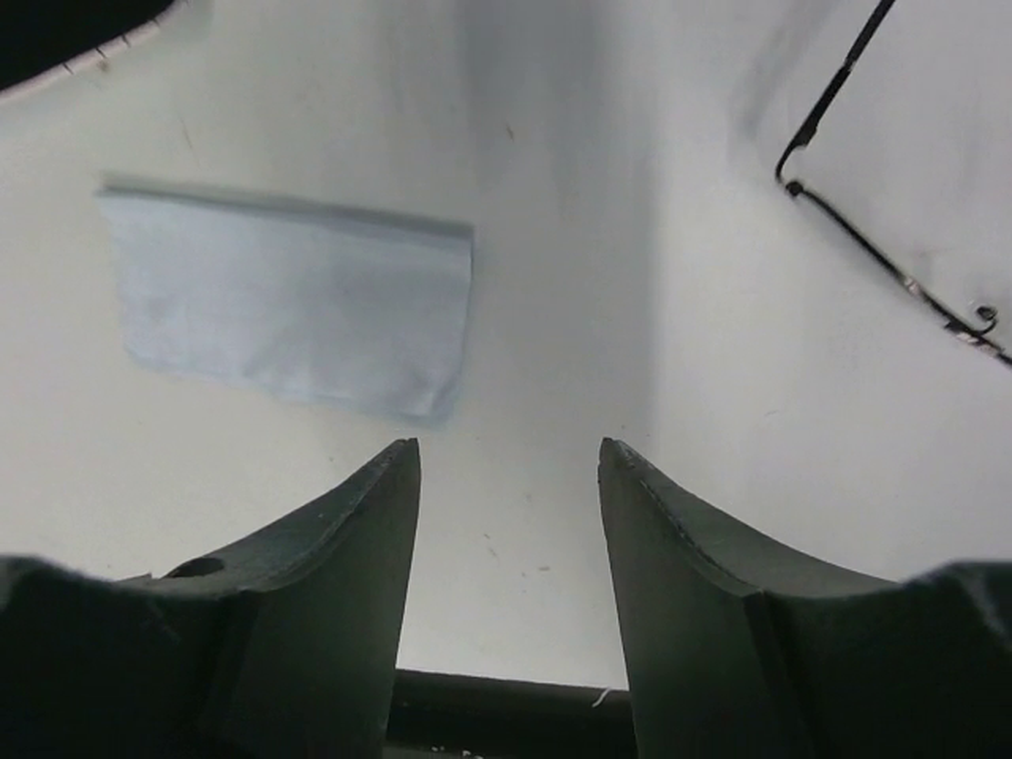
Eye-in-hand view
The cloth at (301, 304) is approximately 6.9 cm in width.
